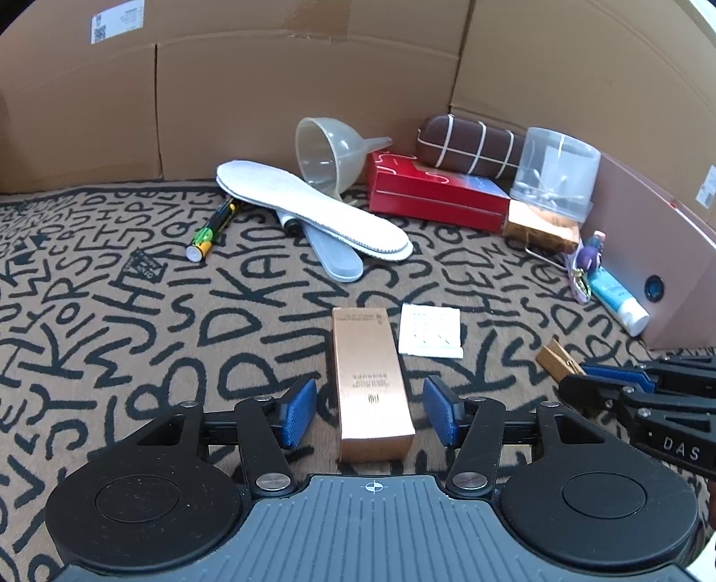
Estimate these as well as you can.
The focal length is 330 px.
**Camera-to-copper box at pixel <369, 381> range, in m? Round it.**
approximately 0.15 m

**Looking at this photo, what's the depth of the surface at <499, 252>, in m? Round it.**
approximately 0.32 m

**I'd like the distance from the camera to the surface at <450, 502>. (in m) Round it.**
approximately 0.05 m

**Tell me the distance from the viewpoint to the surface at <246, 348>. (in m) Round it.**
approximately 0.18 m

**From the camera, how far is the surface at <346, 436>, in m? Round it.**
approximately 0.13 m

**At what distance from the camera does the surface at <481, 359> appear, in m? Round it.**
approximately 0.20 m

**Estimate depth: the surface at <301, 74>. (in m) Round it.**
approximately 0.29 m

